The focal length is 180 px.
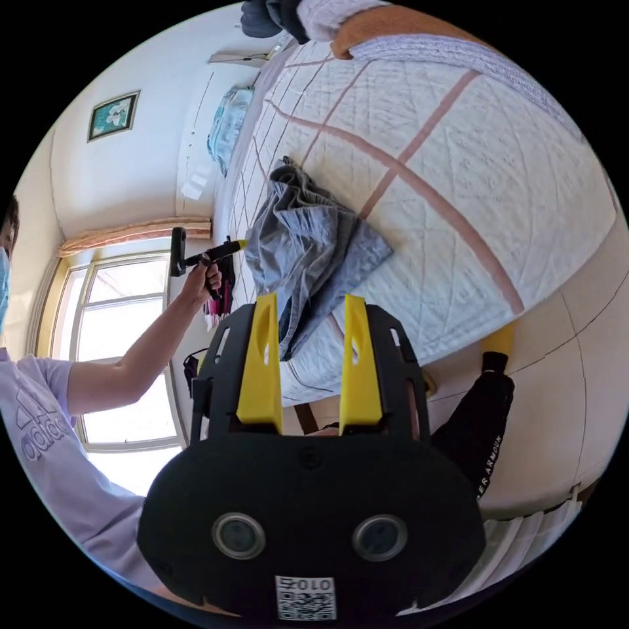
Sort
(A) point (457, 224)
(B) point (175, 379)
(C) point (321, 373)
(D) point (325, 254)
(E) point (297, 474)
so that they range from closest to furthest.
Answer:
1. (E) point (297, 474)
2. (A) point (457, 224)
3. (D) point (325, 254)
4. (C) point (321, 373)
5. (B) point (175, 379)

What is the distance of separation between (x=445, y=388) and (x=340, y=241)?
0.808m

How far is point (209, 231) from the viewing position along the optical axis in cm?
201.3

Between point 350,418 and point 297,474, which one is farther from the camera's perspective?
point 350,418

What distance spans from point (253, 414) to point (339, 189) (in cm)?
26.2

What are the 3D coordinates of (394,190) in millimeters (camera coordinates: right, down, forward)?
(79, -131, 146)

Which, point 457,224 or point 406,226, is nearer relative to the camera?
point 457,224

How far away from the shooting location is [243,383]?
6.9cm

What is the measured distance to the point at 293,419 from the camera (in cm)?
164.3

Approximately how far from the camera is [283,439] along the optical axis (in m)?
0.049

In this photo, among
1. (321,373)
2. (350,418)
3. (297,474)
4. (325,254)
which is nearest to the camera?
(297,474)

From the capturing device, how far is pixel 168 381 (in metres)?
1.283

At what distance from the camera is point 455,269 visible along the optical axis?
0.125 m

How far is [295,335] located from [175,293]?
1.998 metres

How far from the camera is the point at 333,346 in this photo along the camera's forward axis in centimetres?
28.2

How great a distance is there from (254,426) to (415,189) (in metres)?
0.210

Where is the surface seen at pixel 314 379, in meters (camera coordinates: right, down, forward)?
(-0.003, 0.114, 0.359)

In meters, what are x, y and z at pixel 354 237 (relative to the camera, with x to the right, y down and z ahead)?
(0.046, -0.099, 0.198)

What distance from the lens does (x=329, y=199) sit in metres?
0.218

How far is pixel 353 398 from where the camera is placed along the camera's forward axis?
0.218 ft

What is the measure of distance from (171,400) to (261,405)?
6.029 ft

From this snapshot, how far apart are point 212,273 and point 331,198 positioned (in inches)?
13.08

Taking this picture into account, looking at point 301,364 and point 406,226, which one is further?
point 301,364
